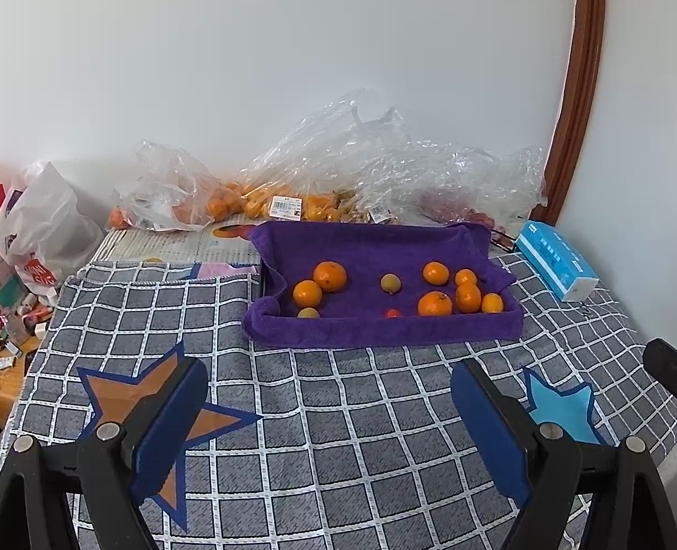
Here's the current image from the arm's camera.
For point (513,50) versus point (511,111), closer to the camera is point (513,50).
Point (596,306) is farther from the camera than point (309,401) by 6.5 inches.
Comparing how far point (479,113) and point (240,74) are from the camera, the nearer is point (240,74).
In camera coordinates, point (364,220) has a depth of 21.8 inches.
